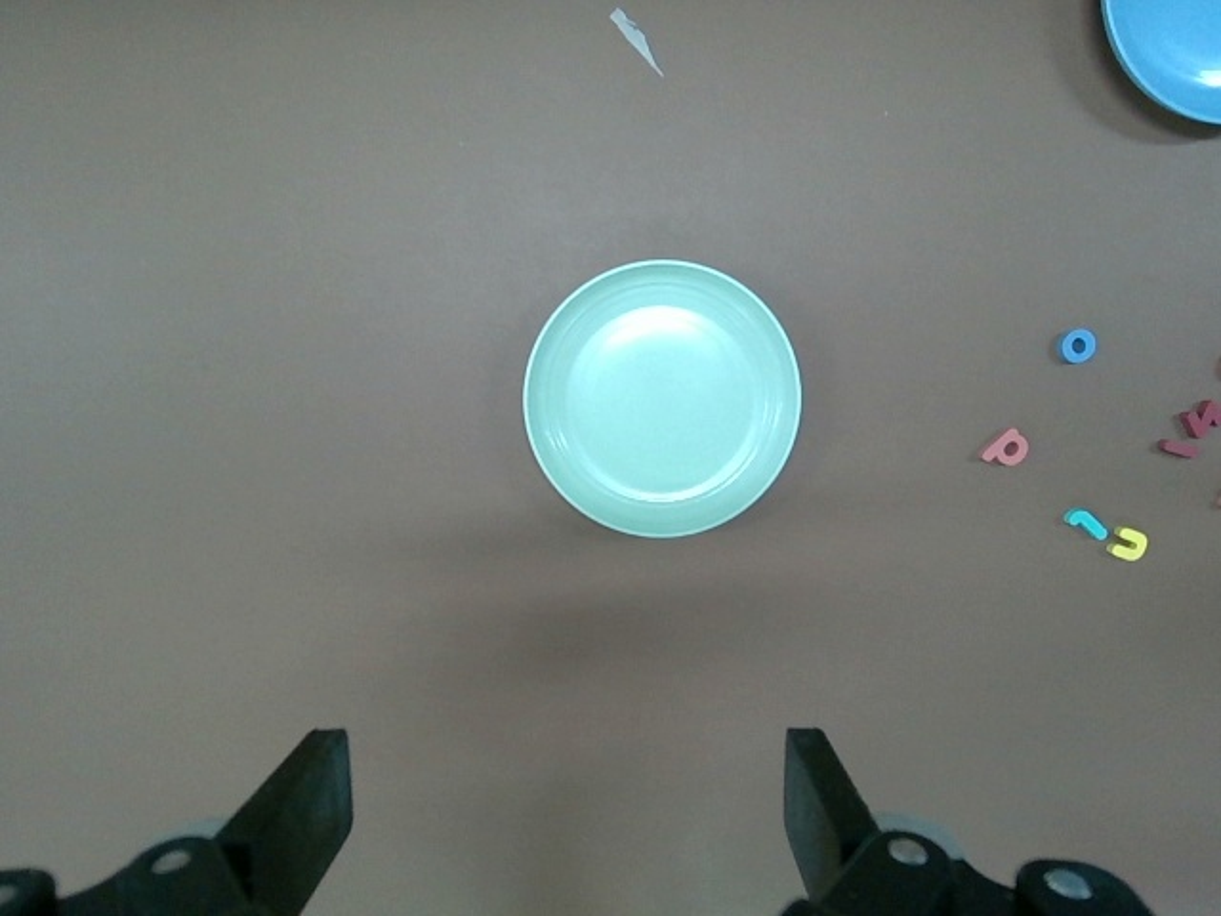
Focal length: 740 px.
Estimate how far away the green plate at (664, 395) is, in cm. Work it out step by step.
Actual size ≈ 19.8 cm
Edge pixels: (563, 499), (762, 300)
Size in the image = √((762 - 563)² + (499 - 300)²) = 281 px
Distance from the camera = focal length × actual size / size in the image = 740 × 19.8 / 281 = 52.1 cm
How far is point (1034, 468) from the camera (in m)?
0.562
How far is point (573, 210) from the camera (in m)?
0.530
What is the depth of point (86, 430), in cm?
55.1
